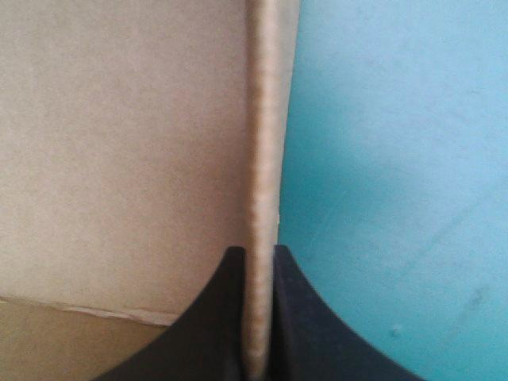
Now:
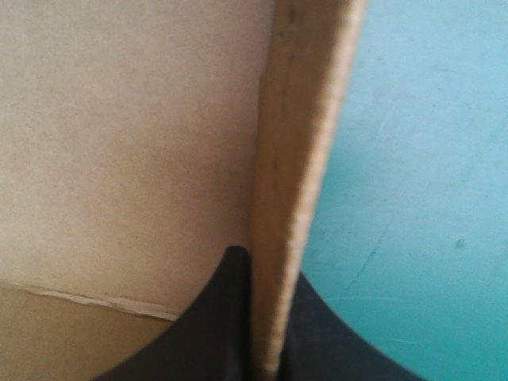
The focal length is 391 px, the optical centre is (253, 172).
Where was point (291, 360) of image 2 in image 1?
on the gripper
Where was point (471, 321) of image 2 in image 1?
out of view
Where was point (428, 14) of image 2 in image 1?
[359, 112]
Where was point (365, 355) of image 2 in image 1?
on the gripper
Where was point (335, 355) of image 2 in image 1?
on the gripper
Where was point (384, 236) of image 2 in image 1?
hidden
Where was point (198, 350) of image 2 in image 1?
on the gripper
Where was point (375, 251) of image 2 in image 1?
hidden
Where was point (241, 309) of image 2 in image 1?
on the gripper
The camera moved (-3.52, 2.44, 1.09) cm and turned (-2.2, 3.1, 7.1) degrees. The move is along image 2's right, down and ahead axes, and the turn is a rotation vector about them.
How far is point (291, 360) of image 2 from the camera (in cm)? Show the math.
Same point in image 1: it moves with the camera, so can't triangulate
Depth by eye: about 6.5 cm
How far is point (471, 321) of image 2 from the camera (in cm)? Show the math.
Same point in image 1: out of view, so can't triangulate
Depth by eye: about 18.2 cm
